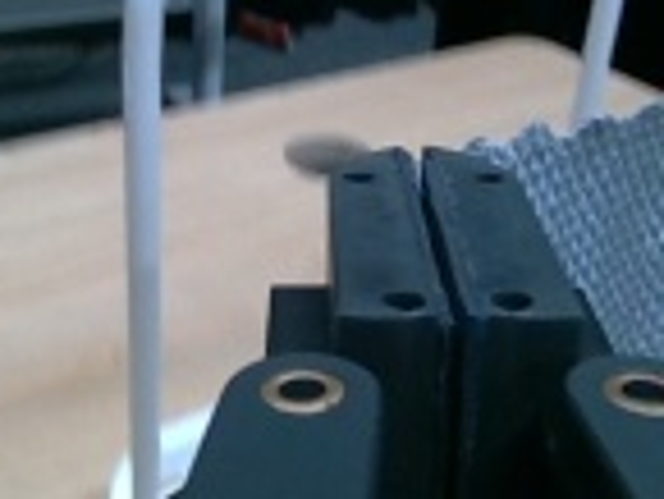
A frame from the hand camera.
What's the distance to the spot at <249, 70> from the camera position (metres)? around 2.206 metres
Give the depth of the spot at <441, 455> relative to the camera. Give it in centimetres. around 8.3 centimetres
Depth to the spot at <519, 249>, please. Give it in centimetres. around 9.0 centimetres
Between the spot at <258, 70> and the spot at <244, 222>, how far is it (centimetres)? around 179.6 centimetres
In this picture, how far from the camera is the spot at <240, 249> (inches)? around 17.4 inches
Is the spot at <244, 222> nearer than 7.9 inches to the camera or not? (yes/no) no
